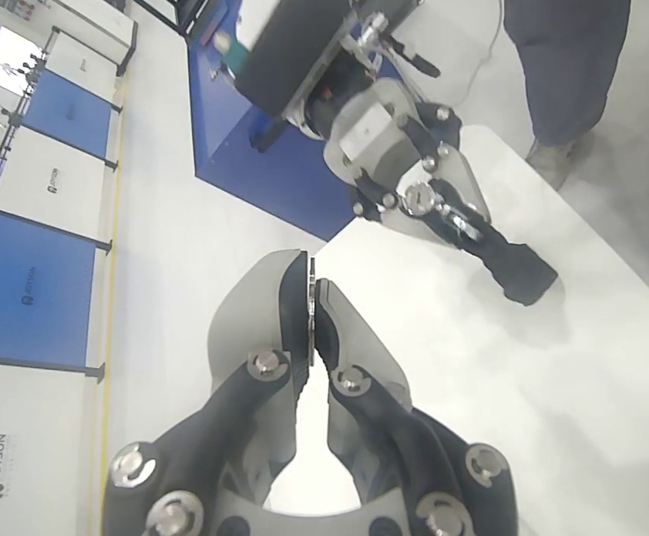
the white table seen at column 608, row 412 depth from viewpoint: 13.4 inches
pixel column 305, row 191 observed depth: 32.6 inches
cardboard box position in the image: Not found
